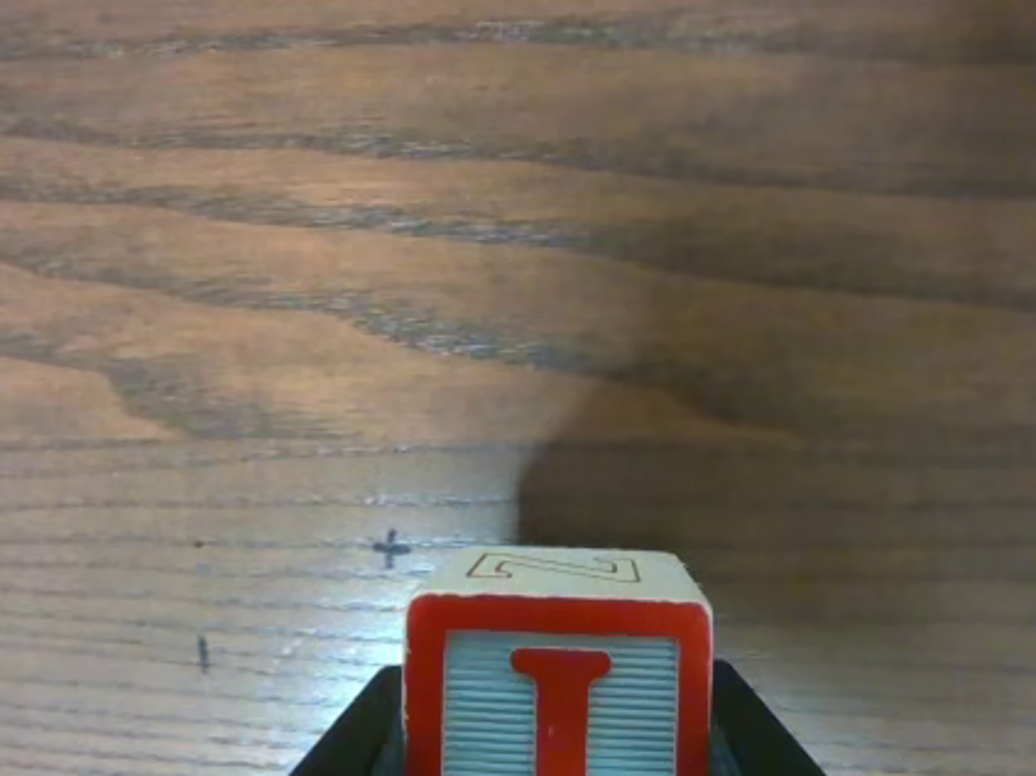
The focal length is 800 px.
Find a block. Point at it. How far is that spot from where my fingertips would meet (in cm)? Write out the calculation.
Where the fingertips would meet: pixel (539, 729), depth ≈ 9.5 cm
Block: pixel (557, 671), depth ≈ 7.5 cm
Forward = object depth - fingertip depth = 7.5 - 9.5 = -2.0 cm
Right of the fingertips ≈ 0.2 cm
Down from the fingertips ≈ -1.3 cm
Total distance = sqrt(forward^2 + right^2 + down^2) = sqrt((-2.0)^2 + 0.2^2 + (-1.3)^2) = 2.4 cm
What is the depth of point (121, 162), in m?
0.13
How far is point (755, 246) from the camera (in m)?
0.11
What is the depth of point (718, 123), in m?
0.11
